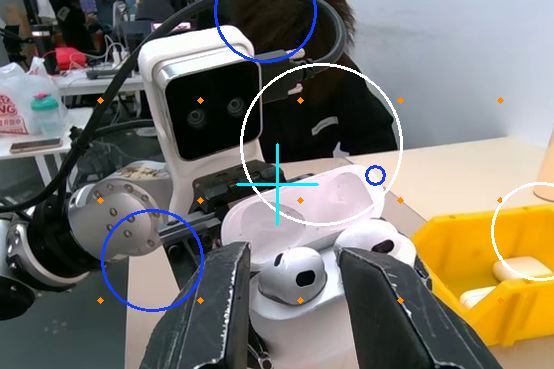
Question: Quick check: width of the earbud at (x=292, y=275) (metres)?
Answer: Roughly 0.018 metres.

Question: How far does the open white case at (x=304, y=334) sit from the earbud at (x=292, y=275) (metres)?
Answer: Roughly 0.018 metres.

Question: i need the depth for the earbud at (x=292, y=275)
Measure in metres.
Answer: Roughly 0.106 metres.

